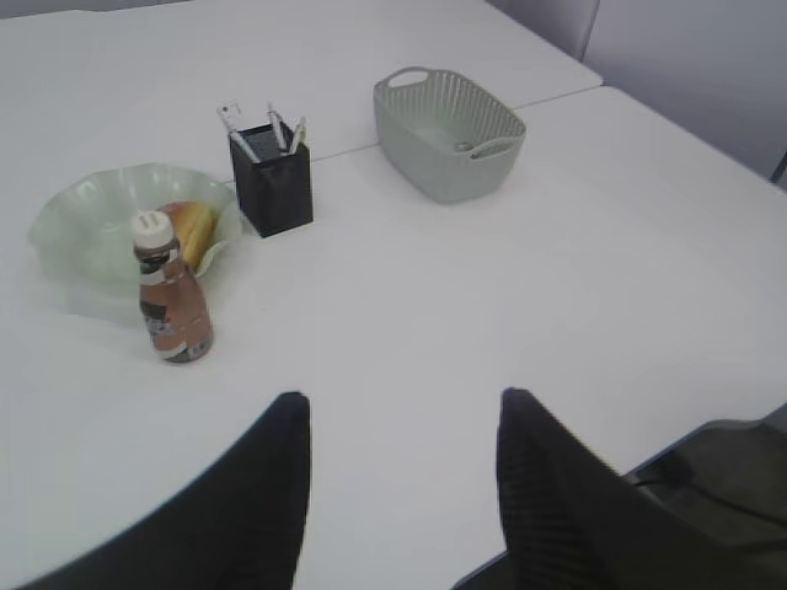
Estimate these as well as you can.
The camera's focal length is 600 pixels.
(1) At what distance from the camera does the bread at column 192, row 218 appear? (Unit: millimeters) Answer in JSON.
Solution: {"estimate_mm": 678}
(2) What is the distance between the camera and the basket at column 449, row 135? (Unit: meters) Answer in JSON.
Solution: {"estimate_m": 0.931}
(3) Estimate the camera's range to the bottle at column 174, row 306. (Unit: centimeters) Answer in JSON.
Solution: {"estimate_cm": 54.7}
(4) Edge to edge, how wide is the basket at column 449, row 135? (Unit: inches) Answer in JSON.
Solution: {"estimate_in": 9.0}
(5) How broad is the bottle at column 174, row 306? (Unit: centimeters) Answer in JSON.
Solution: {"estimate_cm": 4.8}
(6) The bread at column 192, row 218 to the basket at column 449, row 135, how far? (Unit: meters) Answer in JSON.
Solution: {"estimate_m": 0.428}
